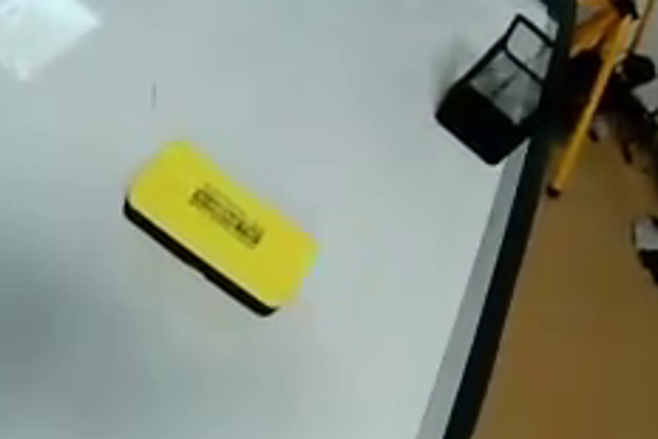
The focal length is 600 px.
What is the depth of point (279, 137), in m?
0.408
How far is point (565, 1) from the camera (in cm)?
86.4
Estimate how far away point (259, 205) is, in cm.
33.8
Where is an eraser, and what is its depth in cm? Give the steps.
Location: (219, 230)
Edge pixels: (143, 168), (302, 288)
Span in pixels = √((302 − 143)² + (288 − 168)²) = 199 px
True span ≈ 11.2 cm
Depth = focal length × true span / span in pixels = 600 × 11.2 / 199 = 33.8 cm
